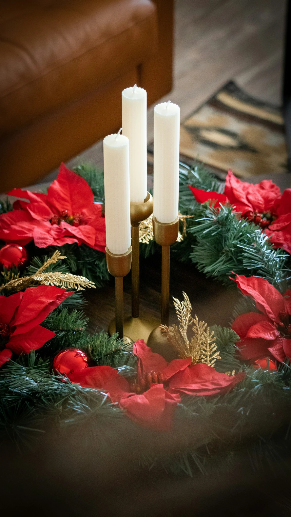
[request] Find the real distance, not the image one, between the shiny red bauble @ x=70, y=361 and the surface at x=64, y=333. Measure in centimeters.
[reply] 5.9 centimetres.
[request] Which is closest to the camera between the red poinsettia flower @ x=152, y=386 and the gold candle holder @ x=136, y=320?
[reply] The red poinsettia flower.
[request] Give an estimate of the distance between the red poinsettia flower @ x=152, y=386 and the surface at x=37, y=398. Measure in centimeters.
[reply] 12.1 centimetres.
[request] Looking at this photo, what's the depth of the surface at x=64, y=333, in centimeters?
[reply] 85.9 centimetres.
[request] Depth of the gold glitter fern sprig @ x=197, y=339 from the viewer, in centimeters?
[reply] 81.6 centimetres.
